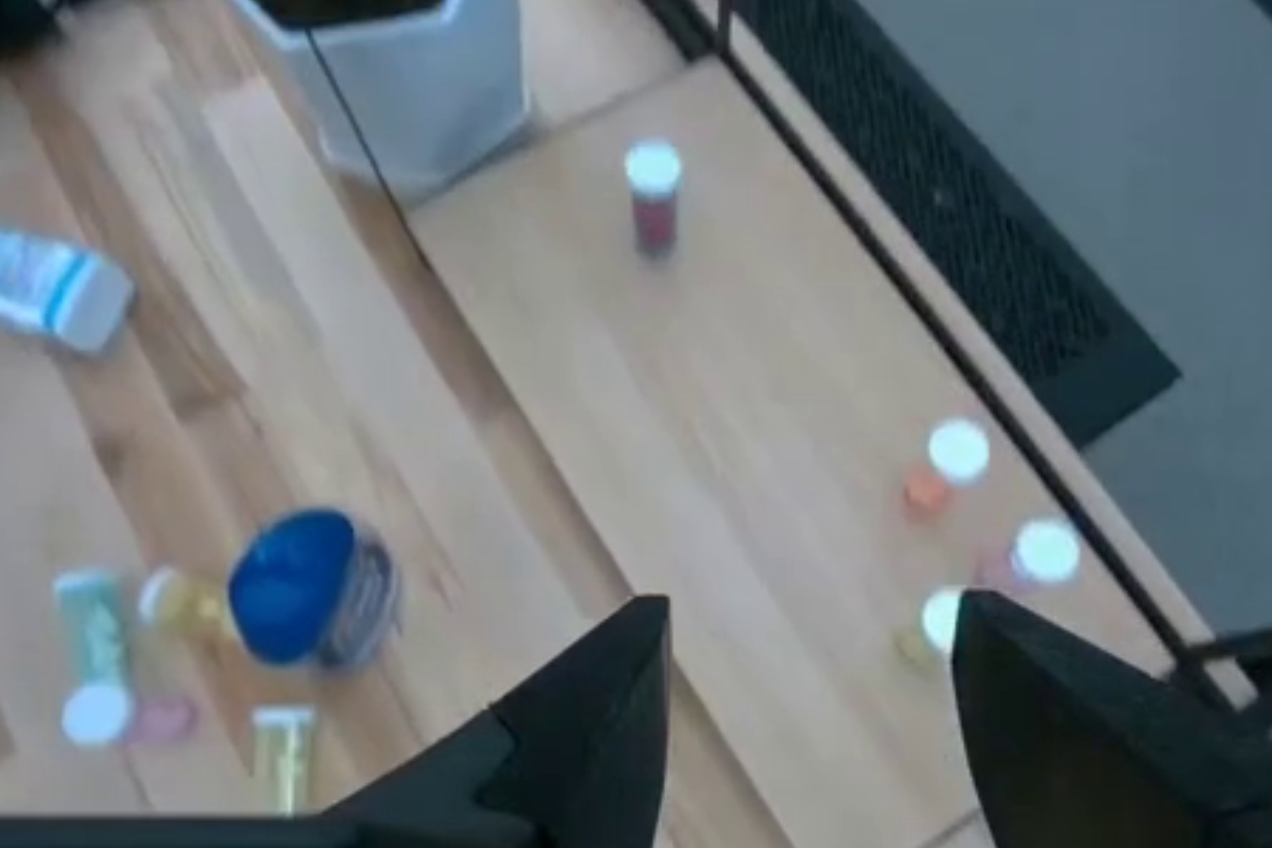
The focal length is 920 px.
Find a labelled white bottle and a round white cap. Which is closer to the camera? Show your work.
Labelled white bottle: pixel (24, 278), depth ≈ 46.7 cm
Round white cap: pixel (100, 708), depth ≈ 38.6 cm
Depths: 38.6 < 46.7
Closer: round white cap
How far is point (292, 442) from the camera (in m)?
0.49
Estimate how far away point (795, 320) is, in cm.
47.0
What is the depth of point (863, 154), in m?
0.89
